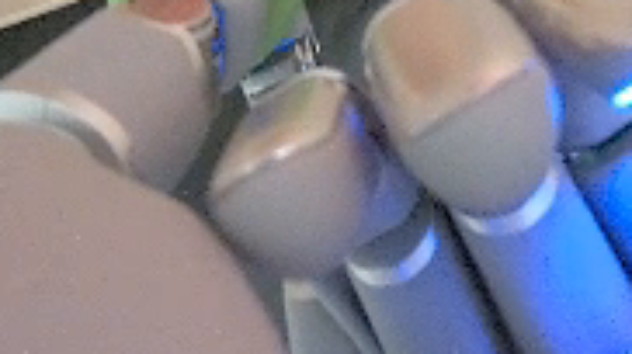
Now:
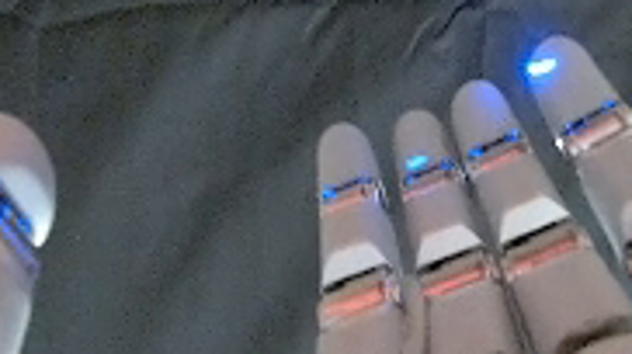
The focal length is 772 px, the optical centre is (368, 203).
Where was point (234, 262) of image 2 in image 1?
hidden
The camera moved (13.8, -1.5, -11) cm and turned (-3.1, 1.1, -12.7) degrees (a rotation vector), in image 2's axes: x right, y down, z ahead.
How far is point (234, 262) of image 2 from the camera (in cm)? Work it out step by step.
Match in image 1: hidden, so can't triangulate
Depth: about 65.8 cm
